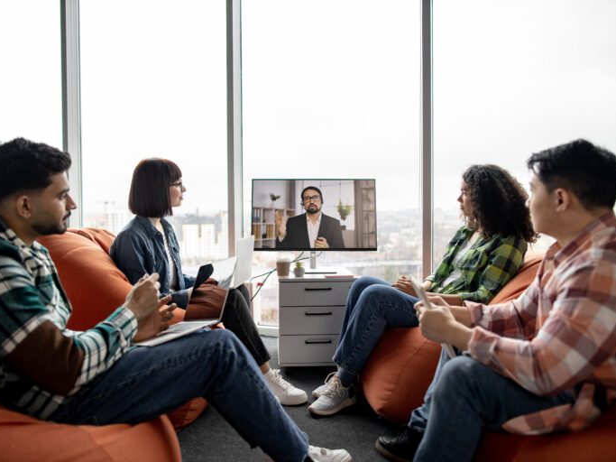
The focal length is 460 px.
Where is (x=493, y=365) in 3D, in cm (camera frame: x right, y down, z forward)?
(45, 33, 114)

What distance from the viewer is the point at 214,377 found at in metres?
1.32

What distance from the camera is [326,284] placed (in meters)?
2.65

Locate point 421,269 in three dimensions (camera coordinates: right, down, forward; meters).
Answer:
(0.79, 0.27, 3.22)

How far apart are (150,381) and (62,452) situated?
0.25 meters

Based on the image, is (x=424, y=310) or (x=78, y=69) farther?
(x=78, y=69)

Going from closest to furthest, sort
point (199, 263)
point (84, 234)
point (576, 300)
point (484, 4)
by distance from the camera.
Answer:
point (576, 300) → point (84, 234) → point (484, 4) → point (199, 263)

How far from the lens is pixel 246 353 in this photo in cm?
136

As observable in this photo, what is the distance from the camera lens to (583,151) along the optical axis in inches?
46.4

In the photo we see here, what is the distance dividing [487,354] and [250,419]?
0.67m

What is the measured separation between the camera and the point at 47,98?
11.2 ft

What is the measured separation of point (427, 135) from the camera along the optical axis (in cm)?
312

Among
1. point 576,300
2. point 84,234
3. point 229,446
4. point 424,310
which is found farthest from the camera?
point 84,234

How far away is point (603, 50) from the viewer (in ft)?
7.97

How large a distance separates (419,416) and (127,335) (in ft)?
3.50

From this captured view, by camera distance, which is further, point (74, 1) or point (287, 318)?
point (74, 1)

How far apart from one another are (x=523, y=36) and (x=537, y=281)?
78.5 inches

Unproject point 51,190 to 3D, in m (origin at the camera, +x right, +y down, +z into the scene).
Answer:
(-0.70, -0.11, 1.24)

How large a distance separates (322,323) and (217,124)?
1.69 metres

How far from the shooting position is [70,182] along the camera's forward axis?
11.3 ft

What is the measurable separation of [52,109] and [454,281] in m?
3.11

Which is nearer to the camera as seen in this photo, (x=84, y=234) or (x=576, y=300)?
(x=576, y=300)

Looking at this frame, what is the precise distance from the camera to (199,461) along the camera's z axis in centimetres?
172
